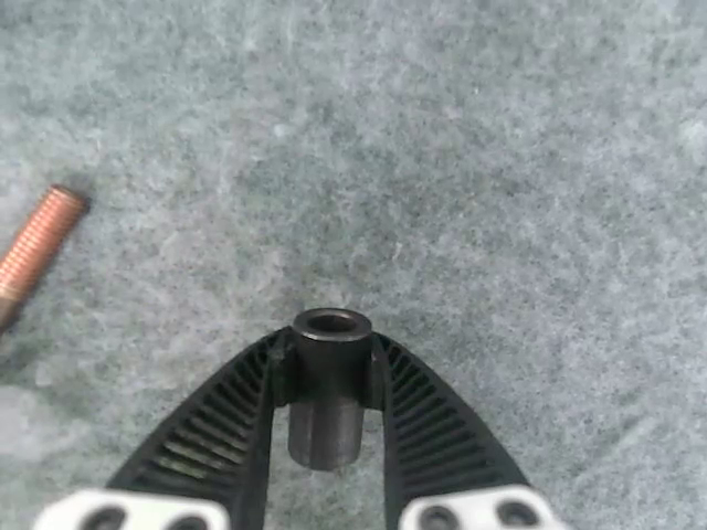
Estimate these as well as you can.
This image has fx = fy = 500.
In the real world, the longest dimension of the black cylindrical metal sleeve @ column 333, row 337 is about 3.9 centimetres.
A grasp on the black cylindrical metal sleeve @ column 333, row 337 requires a jaw opening of about 1.7 centimetres.
The estimated depth of the black cylindrical metal sleeve @ column 333, row 337 from the camera is 11.2 centimetres.
